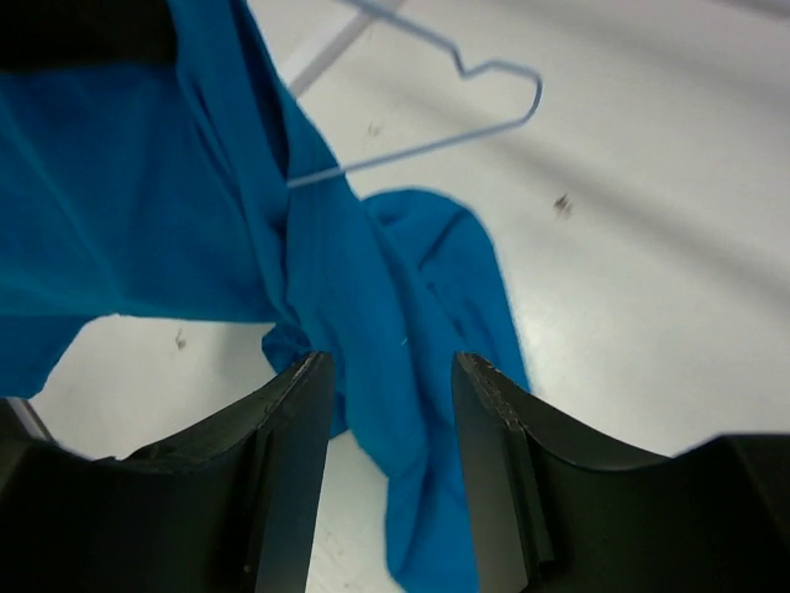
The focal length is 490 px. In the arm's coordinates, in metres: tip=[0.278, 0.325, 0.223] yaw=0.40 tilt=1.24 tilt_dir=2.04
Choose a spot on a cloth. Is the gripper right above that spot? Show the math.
Cloth: pixel (146, 203)
Spot straight below the gripper: (464, 436)
Gap right in the image: about -0.111 m
Gap up in the image: about 0.079 m
Image right, in the arm's axes = (cos(yaw), sin(yaw)) = (cos(0.40), sin(0.40)) = (0.921, 0.389)
Image up, in the arm's axes = (-sin(yaw), cos(yaw)) = (-0.389, 0.921)
Move = gap right * image right + gap up * image up = -0.111 * (0.921, 0.389) + 0.079 * (-0.389, 0.921) = (-0.133, 0.030) m
New position = tip + move = (0.278, 0.325) + (-0.133, 0.030) = (0.145, 0.355) m
Length of the move = sqrt((-0.133)^2 + 0.030^2) = 0.136 m
Lined up (within 0.02 m)? 0.136 >= 0.02, so no
